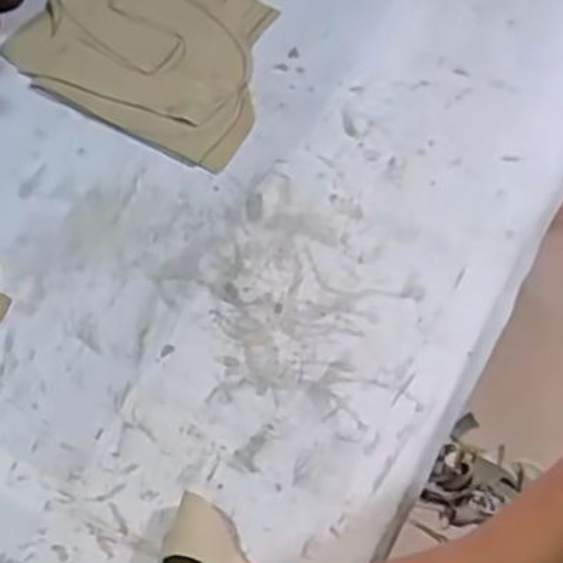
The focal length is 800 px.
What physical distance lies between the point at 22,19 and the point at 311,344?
463 millimetres

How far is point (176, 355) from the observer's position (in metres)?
0.616

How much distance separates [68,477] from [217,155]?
32.0cm

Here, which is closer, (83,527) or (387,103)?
(83,527)

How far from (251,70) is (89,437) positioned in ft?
1.292

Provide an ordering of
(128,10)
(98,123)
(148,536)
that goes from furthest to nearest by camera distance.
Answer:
(128,10), (98,123), (148,536)

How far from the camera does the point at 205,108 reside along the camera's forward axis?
0.758 metres

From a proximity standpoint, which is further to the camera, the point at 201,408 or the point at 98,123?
the point at 98,123

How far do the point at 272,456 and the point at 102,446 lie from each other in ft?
0.412

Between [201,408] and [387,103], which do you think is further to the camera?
[387,103]

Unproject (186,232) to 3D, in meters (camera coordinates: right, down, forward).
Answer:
(-0.081, -0.041, 0.686)

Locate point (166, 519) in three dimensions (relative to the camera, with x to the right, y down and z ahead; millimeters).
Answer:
(-80, 166, 541)

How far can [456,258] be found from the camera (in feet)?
2.234

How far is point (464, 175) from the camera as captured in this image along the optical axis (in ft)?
2.399

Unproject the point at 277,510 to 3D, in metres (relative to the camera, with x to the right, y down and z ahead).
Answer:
(-0.003, 0.160, 0.550)

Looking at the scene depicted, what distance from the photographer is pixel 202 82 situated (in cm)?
77.5

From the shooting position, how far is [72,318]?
2.068 ft

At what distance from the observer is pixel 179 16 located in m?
0.819

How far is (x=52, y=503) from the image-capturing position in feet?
1.779

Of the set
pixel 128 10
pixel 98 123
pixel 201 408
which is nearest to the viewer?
pixel 201 408

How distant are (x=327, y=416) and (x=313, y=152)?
25.6 centimetres

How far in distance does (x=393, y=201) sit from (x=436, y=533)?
808mm

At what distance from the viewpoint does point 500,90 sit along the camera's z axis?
31.25 inches
